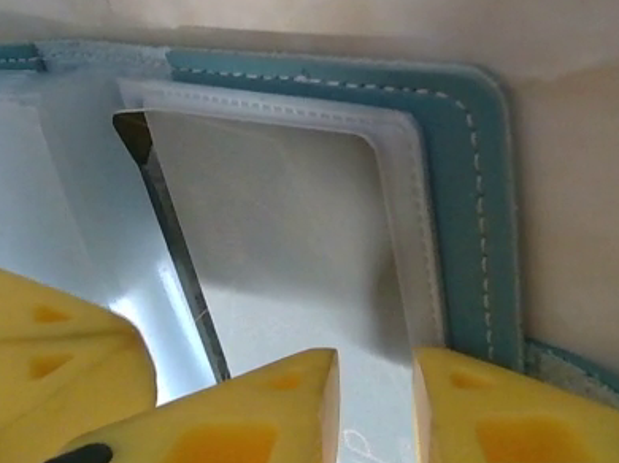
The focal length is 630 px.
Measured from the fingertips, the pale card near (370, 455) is 3.0 cm away.
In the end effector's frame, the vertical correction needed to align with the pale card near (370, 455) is 2.8 cm down.
